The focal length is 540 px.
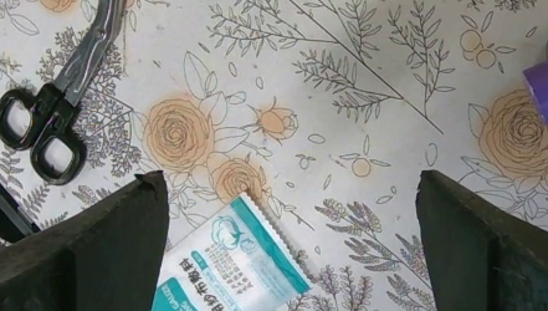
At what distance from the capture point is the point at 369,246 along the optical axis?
26.7cm

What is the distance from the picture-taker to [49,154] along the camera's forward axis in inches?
12.36

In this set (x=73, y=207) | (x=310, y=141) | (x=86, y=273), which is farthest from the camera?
(x=73, y=207)

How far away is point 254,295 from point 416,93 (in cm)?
13.4

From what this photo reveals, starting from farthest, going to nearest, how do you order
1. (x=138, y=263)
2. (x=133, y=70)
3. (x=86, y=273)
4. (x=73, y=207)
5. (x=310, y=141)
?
(x=73, y=207), (x=133, y=70), (x=310, y=141), (x=138, y=263), (x=86, y=273)

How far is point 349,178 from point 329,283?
56 millimetres

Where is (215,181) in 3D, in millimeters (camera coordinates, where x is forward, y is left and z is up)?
(286, 30, -13)

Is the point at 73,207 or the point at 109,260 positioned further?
the point at 73,207

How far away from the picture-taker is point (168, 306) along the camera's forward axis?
30.7 centimetres

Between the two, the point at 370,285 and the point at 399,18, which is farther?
the point at 370,285

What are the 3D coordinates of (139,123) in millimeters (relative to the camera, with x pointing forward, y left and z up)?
(293, 72, 17)

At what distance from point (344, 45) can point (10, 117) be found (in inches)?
7.90

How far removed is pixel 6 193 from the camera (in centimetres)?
33.2

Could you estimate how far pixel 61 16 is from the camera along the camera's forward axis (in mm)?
295

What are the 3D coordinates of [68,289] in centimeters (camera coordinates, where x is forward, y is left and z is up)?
(8.8, 3.2, -2.1)

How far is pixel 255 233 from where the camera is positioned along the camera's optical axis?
282 millimetres

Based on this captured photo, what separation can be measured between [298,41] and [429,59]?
0.062 m

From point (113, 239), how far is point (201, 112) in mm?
177

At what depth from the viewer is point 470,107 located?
9.43 inches

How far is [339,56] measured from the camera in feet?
0.829

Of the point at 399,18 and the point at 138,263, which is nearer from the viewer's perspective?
the point at 138,263

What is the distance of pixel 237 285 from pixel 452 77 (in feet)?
0.499

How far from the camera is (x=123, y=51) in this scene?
0.941 feet
